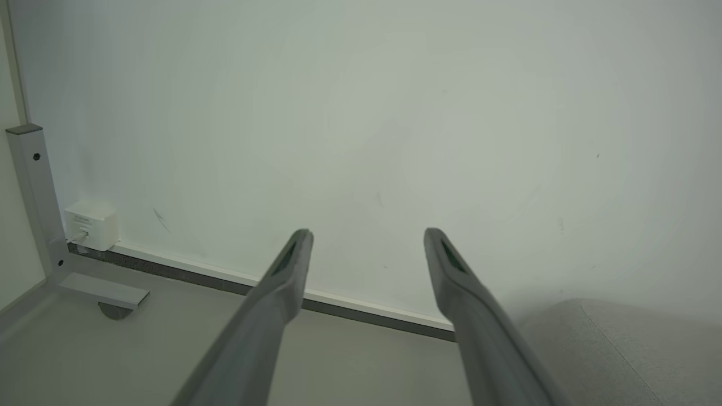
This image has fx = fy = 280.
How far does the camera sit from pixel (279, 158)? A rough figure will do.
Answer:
about 22 inches
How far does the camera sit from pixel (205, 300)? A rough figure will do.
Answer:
about 27 inches
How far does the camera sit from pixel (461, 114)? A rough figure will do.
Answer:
about 20 inches
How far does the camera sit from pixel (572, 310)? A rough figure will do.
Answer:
about 22 inches
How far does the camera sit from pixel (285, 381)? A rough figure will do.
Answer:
about 23 inches
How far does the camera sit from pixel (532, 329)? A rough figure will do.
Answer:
about 24 inches
